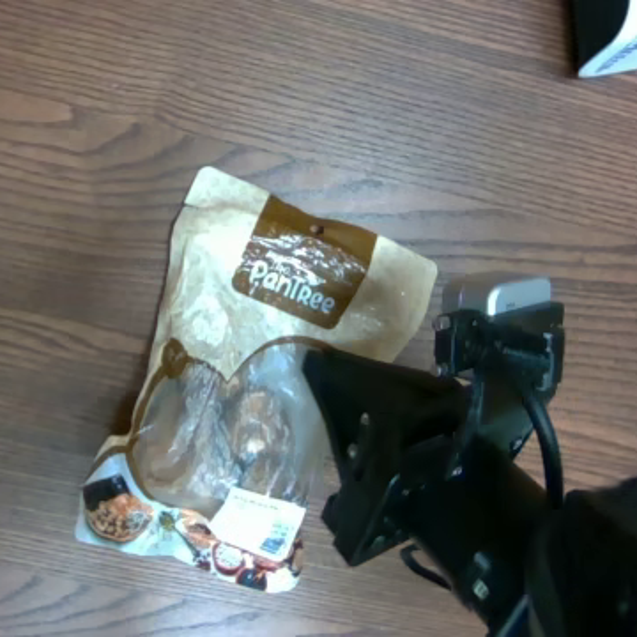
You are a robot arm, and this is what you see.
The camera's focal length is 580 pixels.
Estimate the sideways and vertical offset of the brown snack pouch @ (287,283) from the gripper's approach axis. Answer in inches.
Right by 1.1 in, down by 2.3 in.
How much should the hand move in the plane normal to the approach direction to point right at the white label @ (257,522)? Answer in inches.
Right by 0.4 in, down by 7.0 in.
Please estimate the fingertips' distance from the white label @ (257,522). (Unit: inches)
9.8 in.
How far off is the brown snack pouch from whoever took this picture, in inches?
13.5 in.
